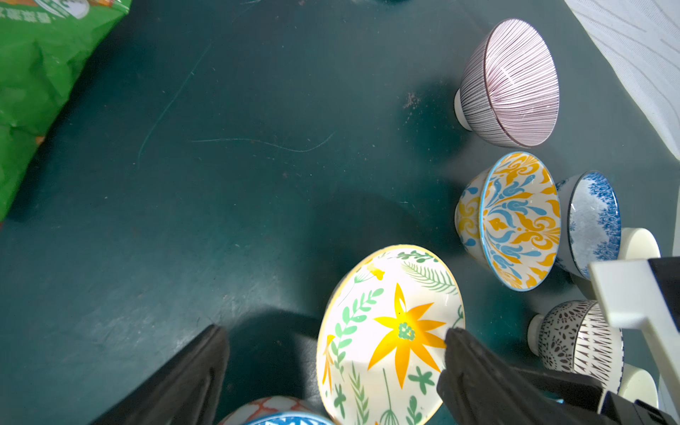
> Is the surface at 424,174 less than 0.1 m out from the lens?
No.
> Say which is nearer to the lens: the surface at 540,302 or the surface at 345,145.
The surface at 345,145.
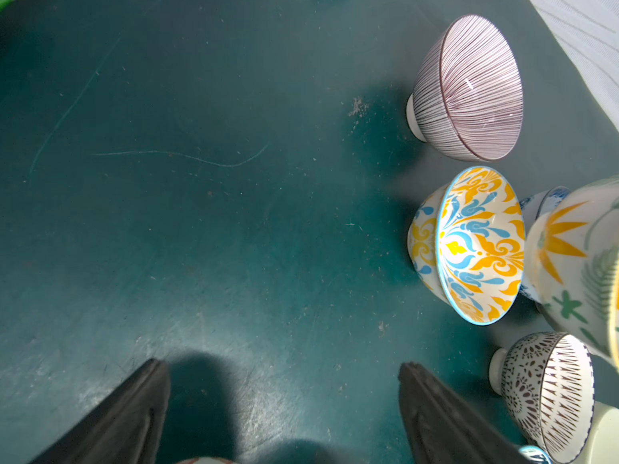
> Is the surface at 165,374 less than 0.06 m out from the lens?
No.
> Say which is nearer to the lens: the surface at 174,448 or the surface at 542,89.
The surface at 174,448.
